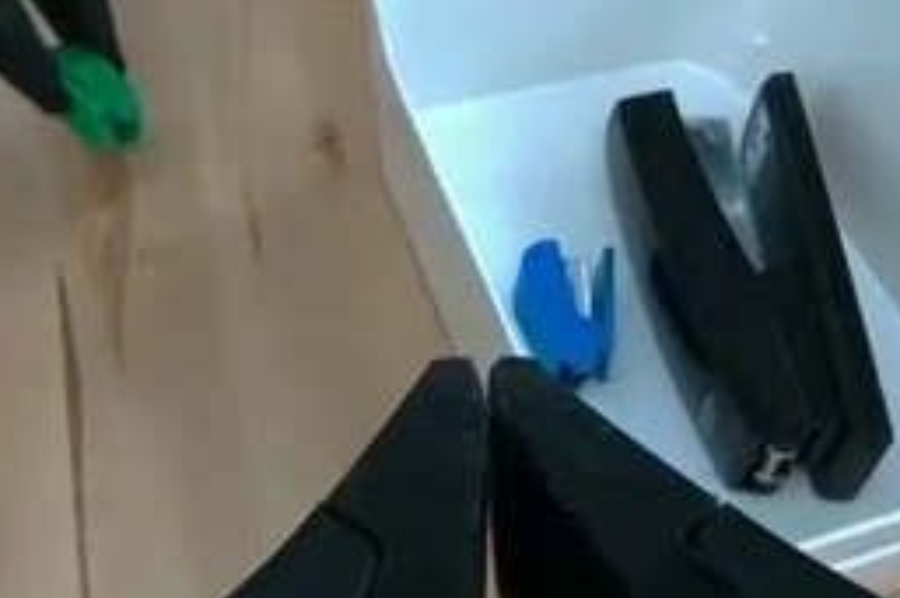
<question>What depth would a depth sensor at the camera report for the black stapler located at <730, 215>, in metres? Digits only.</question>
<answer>0.31</answer>
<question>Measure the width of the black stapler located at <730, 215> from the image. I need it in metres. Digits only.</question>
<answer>0.05</answer>
